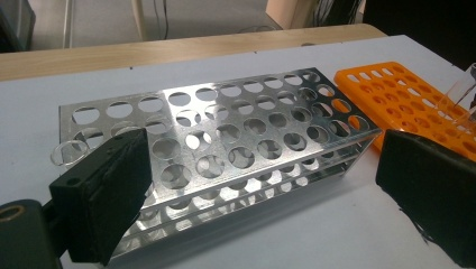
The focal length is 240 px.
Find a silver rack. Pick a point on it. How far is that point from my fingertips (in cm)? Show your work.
Where the fingertips would meet: pixel (259, 138), depth ≈ 11.2 cm
Silver rack: pixel (255, 136), depth ≈ 18.8 cm
Ahead = object depth - fingertip depth = 18.8 - 11.2 = 7.6 cm
Right of the fingertips ≈ 0.3 cm
Down from the fingertips ≈ -0.1 cm
Total distance = sqrt(ahead^2 + right^2 + down^2) = sqrt(7.6^2 + 0.3^2 + (-0.1)^2) = 7.6 cm
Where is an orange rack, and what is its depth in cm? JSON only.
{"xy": [394, 96], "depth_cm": 30.0}
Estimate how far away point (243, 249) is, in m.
0.202
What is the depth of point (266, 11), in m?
2.259
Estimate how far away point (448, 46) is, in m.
0.975
